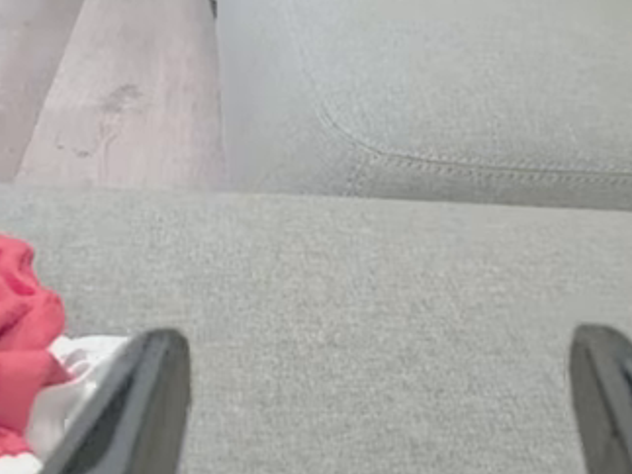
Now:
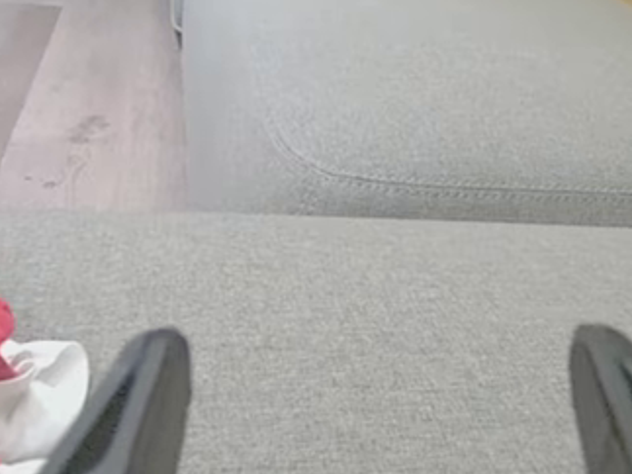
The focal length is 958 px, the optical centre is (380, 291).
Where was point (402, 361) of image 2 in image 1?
[475, 363]
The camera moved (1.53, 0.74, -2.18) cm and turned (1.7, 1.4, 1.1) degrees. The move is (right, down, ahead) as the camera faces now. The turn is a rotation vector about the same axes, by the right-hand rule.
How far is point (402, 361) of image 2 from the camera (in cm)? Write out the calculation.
In image 1: (475, 363)
Lens distortion: small
Without the rotation = (475, 363) rotated by (-1.7, -1.4, -1.1) degrees = (453, 390)
Disparity in x = 453 - 402 = 51 px
Pixels from centre = 453 - 380 = 73 px
Depth = (focal length × move right - pixels from centre × move ahead) / disparity = (958 × 1.53 - 73 × (-2.18)) / 51 = (1465.74 - (-159.14)) / 51 = 1624.88 / 51 = 31.9 cm
